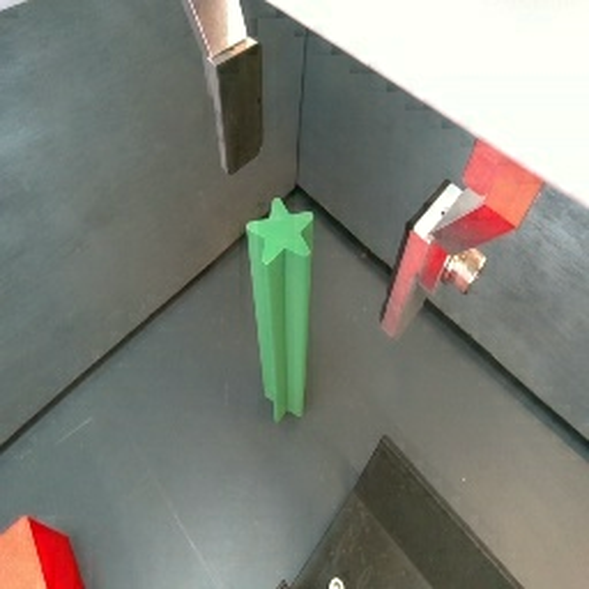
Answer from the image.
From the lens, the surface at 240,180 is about 0.372 metres away.
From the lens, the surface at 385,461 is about 0.248 metres away.
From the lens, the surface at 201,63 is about 0.345 metres away.
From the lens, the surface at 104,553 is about 0.251 metres away.
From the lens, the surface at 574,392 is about 0.278 metres away.
